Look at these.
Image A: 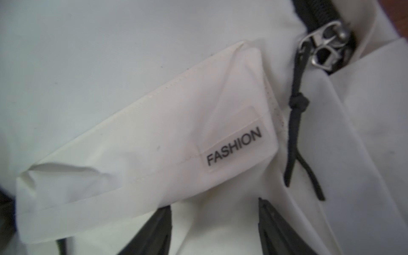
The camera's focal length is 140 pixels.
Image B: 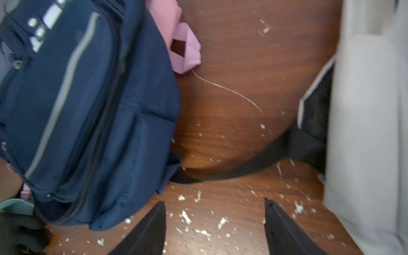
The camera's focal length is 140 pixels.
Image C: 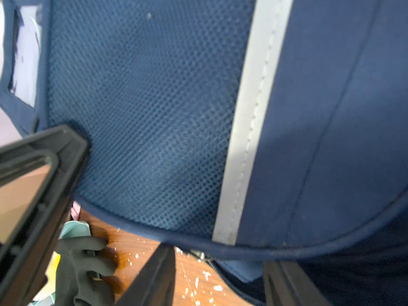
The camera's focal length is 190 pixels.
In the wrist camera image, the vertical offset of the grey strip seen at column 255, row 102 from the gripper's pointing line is 7 cm up.
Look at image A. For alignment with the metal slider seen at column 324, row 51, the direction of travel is right.
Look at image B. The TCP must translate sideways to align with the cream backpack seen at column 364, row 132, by 14 cm to the right.
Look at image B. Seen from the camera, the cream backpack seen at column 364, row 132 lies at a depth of 12 cm.
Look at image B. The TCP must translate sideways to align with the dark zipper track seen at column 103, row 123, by 10 cm to the left.
